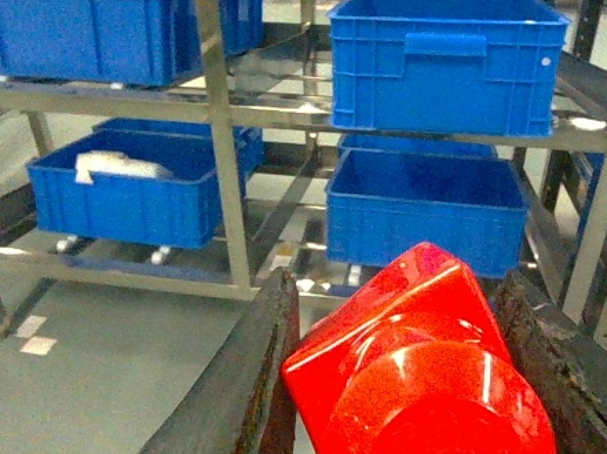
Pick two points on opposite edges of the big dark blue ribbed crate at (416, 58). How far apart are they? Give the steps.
Physical span ≈ 30.0 cm
Endpoints: (333, 55), (556, 63)
Apparent span = √((556 − 333)² + (63 − 55)²) = 223 px
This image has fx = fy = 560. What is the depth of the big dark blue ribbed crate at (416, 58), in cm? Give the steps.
Distance = focal length × physical span / apparent span = 560 × 30.0 / 223 = 75.3 cm
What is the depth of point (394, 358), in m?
0.071
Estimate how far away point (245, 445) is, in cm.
6.1
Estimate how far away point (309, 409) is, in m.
0.075
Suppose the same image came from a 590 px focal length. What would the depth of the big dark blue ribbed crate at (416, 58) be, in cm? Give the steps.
Distance = focal length × physical span / apparent span = 590 × 30.0 / 223 = 79.4 cm
